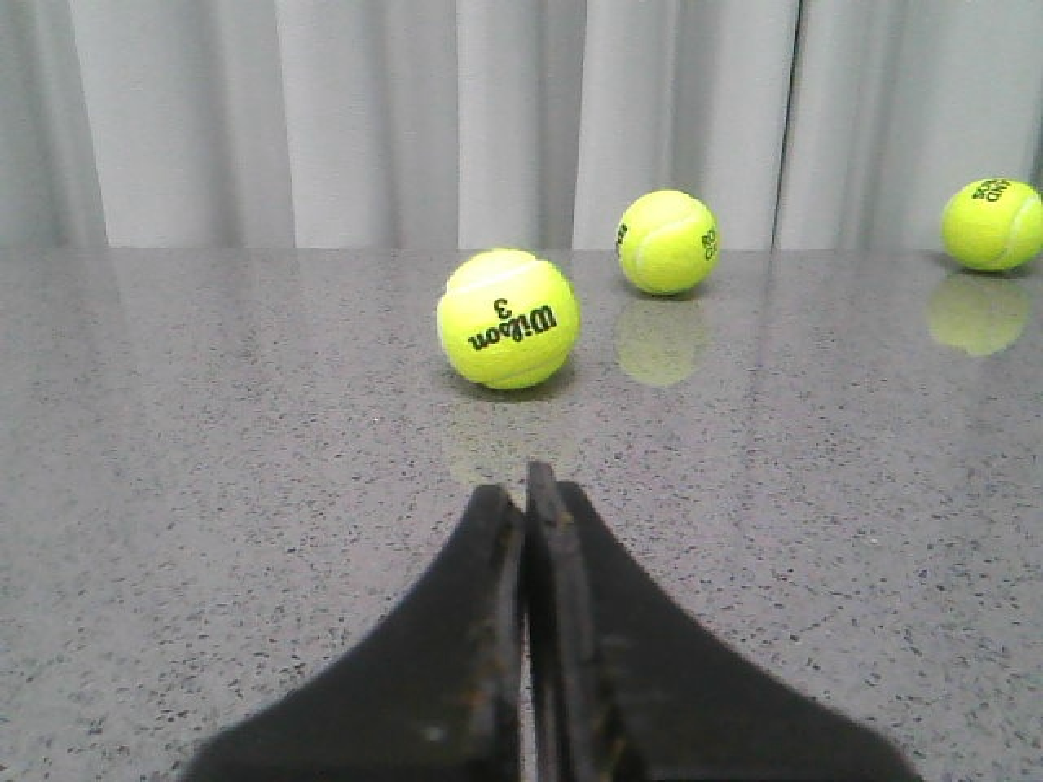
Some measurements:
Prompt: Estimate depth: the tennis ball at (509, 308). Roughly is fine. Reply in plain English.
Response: The range from the camera to the tennis ball at (509, 308) is 38 cm.

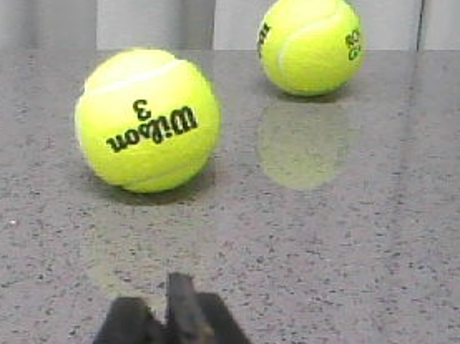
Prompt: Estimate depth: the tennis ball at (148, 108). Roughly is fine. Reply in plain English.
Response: The range from the camera to the tennis ball at (148, 108) is 37 cm.

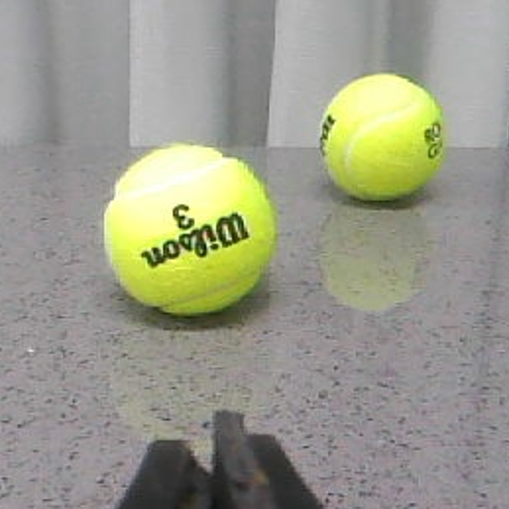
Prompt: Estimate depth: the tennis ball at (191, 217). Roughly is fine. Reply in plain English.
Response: The range from the camera to the tennis ball at (191, 217) is 37 cm.

